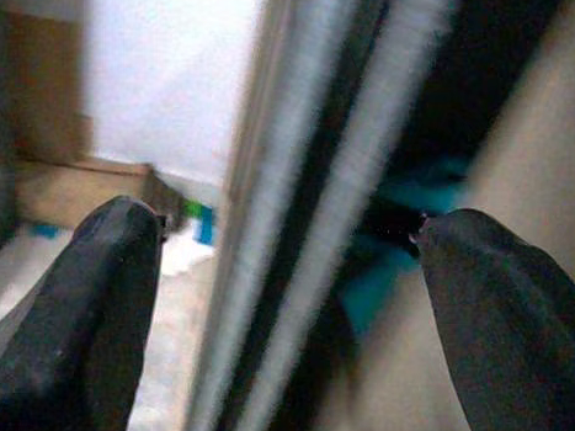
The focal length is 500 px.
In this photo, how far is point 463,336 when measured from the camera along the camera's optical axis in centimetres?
8.7

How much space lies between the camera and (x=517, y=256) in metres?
0.079

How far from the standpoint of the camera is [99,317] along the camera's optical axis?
0.063 m

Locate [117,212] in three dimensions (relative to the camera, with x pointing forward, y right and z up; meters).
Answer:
(0.085, -0.029, 0.000)

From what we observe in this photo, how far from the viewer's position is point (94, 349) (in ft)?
0.201

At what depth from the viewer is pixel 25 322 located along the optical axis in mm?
60

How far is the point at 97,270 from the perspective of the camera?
67mm

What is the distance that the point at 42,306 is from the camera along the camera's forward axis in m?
0.062

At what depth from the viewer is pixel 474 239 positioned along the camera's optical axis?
3.37 inches

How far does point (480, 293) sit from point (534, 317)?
0.037ft

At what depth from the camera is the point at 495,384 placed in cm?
7.7

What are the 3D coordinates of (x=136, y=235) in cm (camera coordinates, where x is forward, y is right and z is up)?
(8.0, -2.5, -0.3)

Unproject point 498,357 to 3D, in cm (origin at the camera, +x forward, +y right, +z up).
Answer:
(7.6, 3.1, -2.1)
